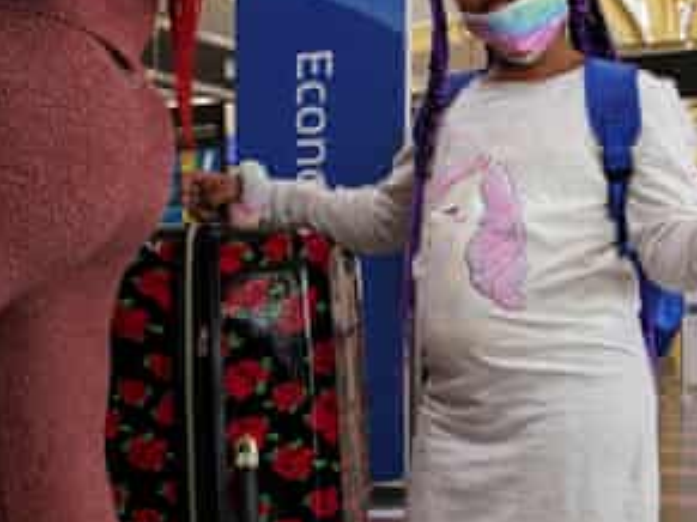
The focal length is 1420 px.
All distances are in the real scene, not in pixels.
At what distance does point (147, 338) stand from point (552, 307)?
0.50m

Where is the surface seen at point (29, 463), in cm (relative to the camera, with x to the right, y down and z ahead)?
(-30, 19, 132)

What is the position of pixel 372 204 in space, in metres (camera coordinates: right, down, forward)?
(0.03, -0.08, 2.04)

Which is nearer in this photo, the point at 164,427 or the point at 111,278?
the point at 111,278

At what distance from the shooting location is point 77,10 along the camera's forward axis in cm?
129

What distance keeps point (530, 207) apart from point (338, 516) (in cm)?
45

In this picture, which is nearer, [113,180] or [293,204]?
[113,180]

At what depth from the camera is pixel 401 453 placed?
15.2 ft

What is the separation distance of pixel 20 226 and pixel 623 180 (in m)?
0.81

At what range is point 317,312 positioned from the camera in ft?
5.70

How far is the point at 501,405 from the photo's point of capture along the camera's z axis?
1.72 meters

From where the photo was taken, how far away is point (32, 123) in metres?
1.23

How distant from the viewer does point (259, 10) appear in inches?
197

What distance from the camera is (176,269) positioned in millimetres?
1760

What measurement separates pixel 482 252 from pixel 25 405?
671mm

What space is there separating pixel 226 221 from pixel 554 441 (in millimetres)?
596

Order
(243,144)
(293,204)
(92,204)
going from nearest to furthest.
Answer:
(92,204) → (293,204) → (243,144)

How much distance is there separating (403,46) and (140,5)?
3.50 metres

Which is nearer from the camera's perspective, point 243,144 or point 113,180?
point 113,180

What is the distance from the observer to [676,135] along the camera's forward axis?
1773 mm

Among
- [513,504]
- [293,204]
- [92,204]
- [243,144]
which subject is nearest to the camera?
[92,204]

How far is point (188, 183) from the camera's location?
2103 mm

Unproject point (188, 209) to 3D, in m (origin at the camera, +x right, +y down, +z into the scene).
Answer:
(-0.23, -0.07, 2.04)
